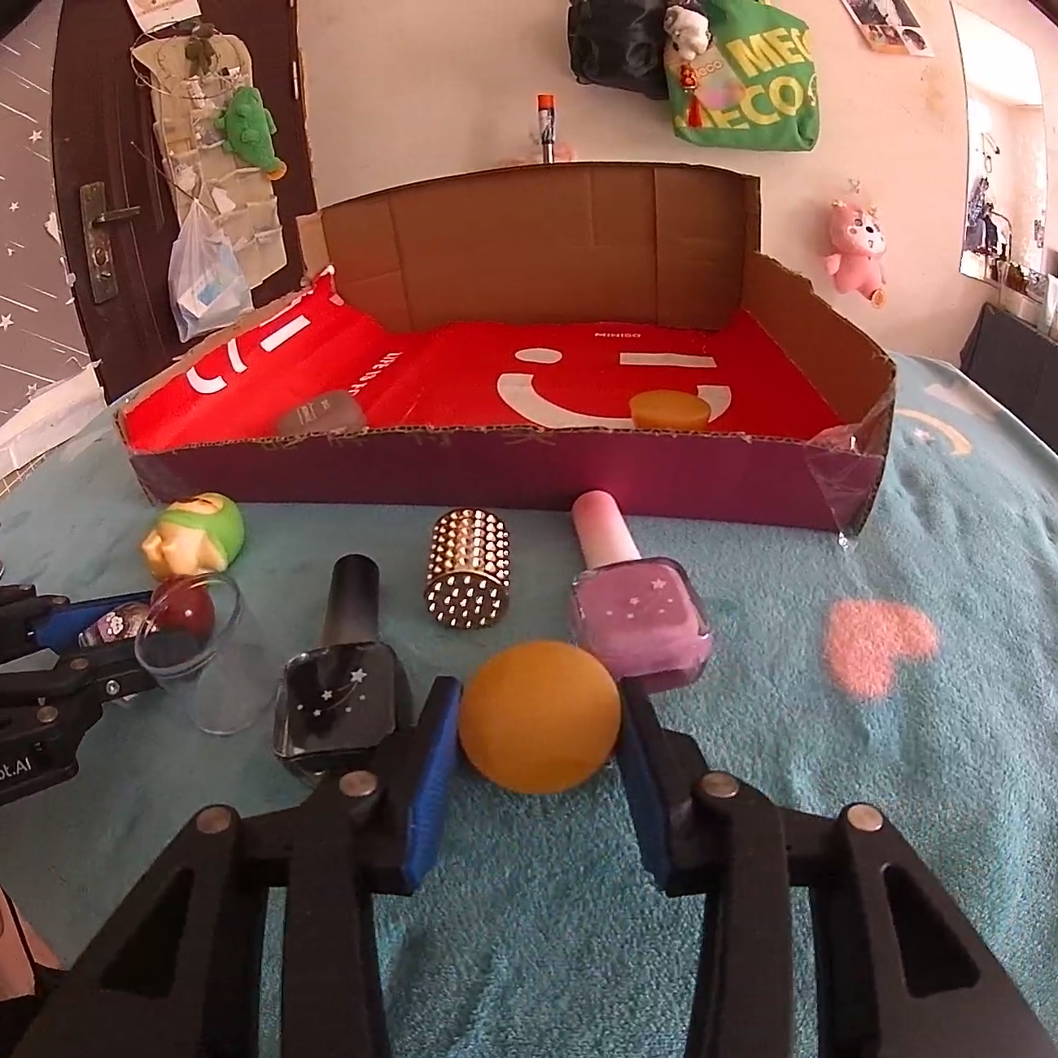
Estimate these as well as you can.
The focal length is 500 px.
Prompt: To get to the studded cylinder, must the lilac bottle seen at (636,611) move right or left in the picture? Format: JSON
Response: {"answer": "left"}

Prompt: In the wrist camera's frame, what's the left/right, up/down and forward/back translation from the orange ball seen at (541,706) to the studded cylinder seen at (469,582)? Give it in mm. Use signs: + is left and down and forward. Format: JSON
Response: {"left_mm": 20, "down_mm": -26, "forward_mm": 34}

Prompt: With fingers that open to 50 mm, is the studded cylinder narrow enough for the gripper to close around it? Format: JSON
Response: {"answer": true}

